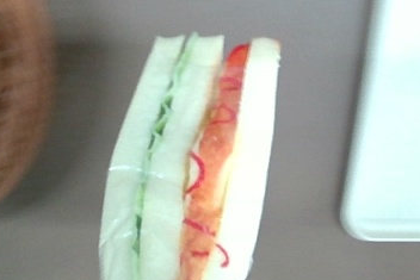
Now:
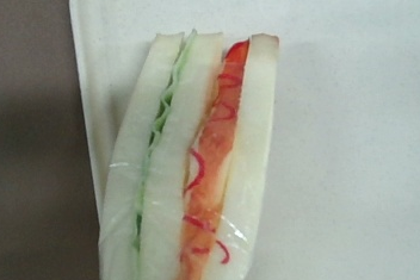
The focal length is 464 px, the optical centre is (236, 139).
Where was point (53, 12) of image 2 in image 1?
out of view
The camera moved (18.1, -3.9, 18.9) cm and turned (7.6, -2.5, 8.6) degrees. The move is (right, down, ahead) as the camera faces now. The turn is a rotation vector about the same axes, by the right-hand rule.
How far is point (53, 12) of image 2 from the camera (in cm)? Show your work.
Same point in image 1: out of view, so can't triangulate
Depth by eye ~ 19.8 cm
